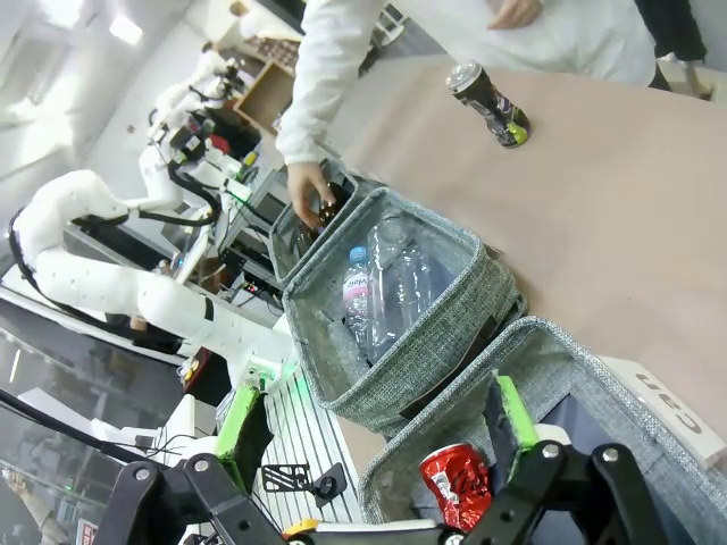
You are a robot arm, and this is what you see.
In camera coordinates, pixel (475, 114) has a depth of sixty-five centimetres.
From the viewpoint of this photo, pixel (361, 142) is ninety-seven centimetres away.
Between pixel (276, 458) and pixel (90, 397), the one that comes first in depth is pixel (276, 458).
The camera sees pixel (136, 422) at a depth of three hundred twenty-four centimetres.
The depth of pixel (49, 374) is two hundred eighty-two centimetres.
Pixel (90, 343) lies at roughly three hundred sixteen centimetres from the camera.
